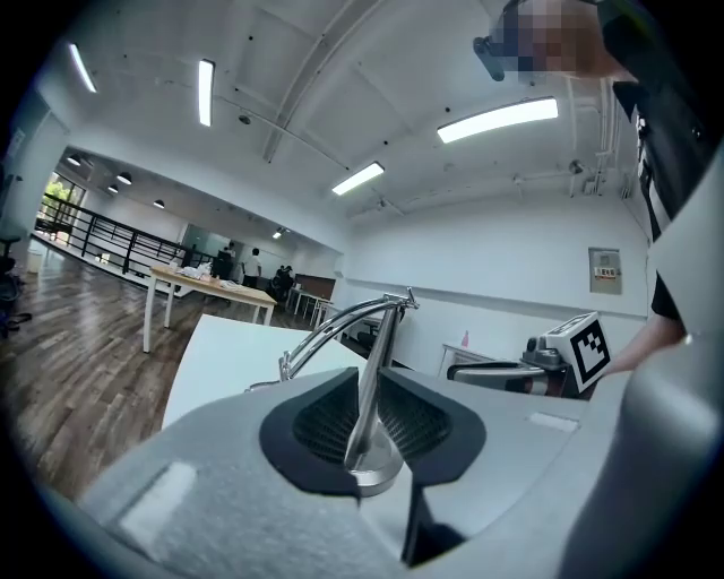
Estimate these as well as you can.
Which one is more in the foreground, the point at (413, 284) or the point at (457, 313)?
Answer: point at (457, 313)
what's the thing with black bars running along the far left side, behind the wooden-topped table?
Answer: a black railing
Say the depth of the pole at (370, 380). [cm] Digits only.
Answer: 19
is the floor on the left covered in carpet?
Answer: No, it's a wood-look plank floor.
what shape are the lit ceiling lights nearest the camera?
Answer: They're long, thin rectangles.
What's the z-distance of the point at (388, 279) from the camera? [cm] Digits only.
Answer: 336
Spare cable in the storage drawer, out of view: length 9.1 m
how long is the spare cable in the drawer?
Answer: The spare cable is 9.1 m long.
